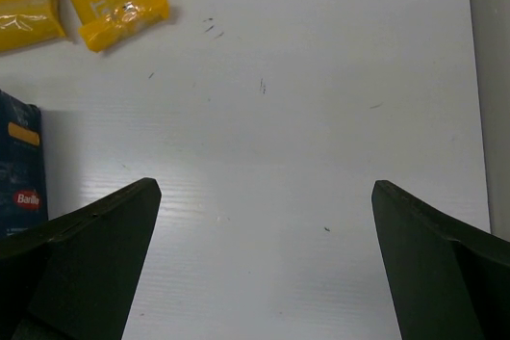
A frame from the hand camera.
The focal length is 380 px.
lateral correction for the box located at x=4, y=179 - Left.
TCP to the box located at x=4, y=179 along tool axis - 3 in.
